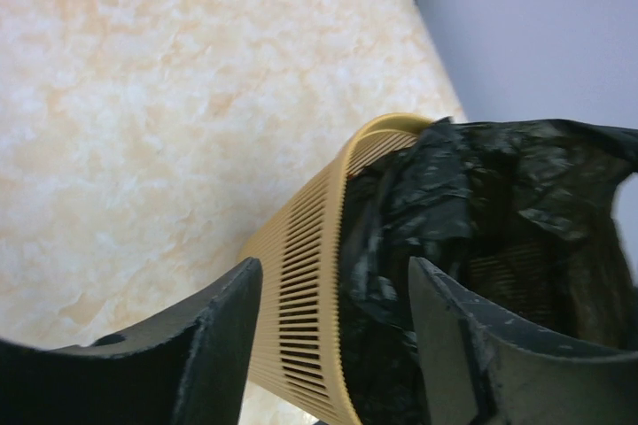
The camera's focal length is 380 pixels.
L/R of the trash bag at (488, 199) w.r.t. gripper ... right
L/R of the trash bin at (295, 363) w.r.t. gripper ... left
the trash bag at (488, 199) ahead of fingertips along the gripper's pointing direction (centimetres) ... 12
